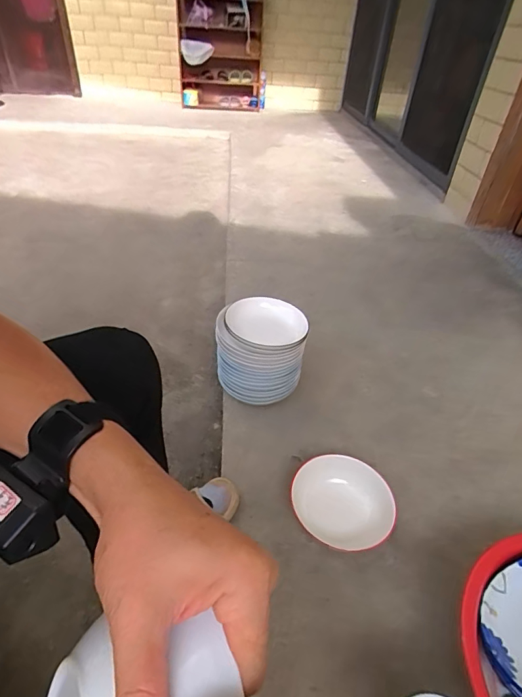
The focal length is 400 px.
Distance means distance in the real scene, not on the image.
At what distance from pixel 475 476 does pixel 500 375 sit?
14.54 inches

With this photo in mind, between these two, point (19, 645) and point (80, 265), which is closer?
point (19, 645)

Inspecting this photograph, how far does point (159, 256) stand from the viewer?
65.03 inches

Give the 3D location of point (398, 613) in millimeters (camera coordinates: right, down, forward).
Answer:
(215, 414, 631)

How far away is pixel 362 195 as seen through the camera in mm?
2221

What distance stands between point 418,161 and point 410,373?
199.0 cm

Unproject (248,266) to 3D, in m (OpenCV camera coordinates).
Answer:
(-0.047, -0.305, 1.498)

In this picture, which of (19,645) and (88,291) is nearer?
(19,645)

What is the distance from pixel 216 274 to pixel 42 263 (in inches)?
25.61

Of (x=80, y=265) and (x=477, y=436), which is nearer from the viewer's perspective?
(x=477, y=436)

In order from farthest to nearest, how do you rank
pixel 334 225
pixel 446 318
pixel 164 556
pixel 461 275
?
pixel 334 225
pixel 461 275
pixel 446 318
pixel 164 556

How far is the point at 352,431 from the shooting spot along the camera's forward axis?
90.6 cm

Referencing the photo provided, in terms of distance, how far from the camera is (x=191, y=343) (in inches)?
48.72

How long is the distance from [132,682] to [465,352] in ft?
3.865

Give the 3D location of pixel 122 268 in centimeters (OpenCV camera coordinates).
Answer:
(-54.1, -31.1, 157.6)

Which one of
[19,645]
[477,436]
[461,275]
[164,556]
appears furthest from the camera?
[461,275]

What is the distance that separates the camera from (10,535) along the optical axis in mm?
222

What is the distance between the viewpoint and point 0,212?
1844 millimetres

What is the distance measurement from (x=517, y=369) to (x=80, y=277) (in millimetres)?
1448

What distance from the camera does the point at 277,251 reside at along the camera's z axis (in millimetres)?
1568

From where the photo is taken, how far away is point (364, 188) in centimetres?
237.6

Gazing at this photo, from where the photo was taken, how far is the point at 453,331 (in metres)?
1.220

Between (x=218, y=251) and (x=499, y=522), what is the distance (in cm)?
127.4
